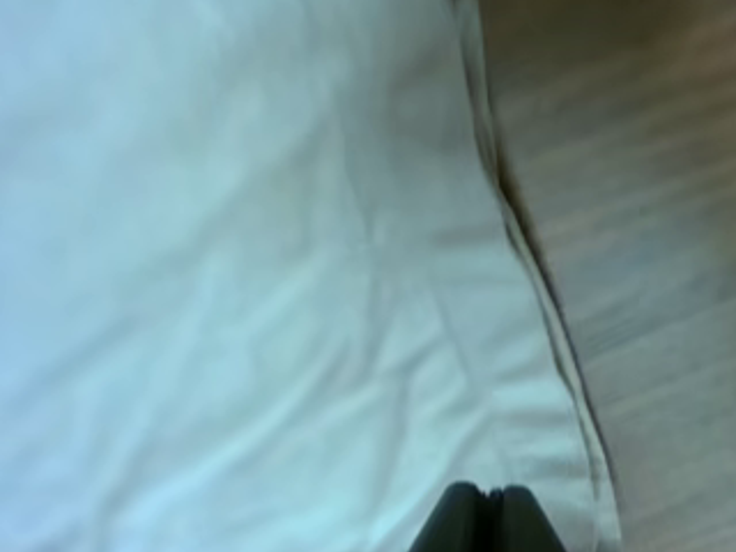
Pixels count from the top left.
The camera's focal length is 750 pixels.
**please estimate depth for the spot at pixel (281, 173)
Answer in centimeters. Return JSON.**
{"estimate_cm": 21.1}

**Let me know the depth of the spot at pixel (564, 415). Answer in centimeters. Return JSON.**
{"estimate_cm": 24.0}

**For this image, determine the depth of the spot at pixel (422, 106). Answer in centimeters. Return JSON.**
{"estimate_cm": 19.5}

